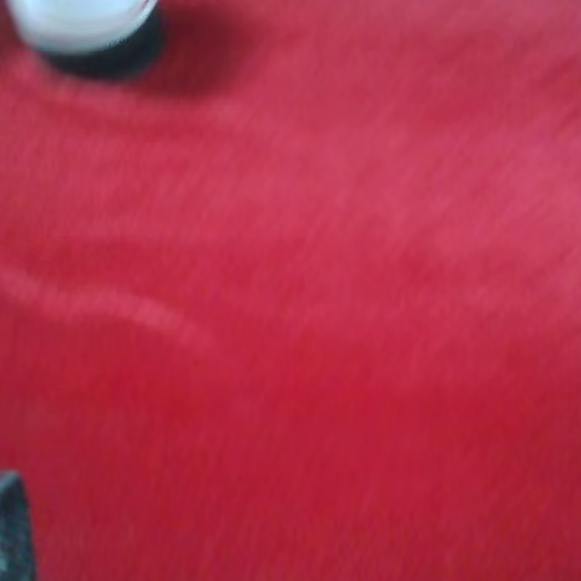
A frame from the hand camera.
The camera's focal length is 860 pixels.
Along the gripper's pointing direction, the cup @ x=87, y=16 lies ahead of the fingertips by 39.1 centimetres.
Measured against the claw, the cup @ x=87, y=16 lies left.
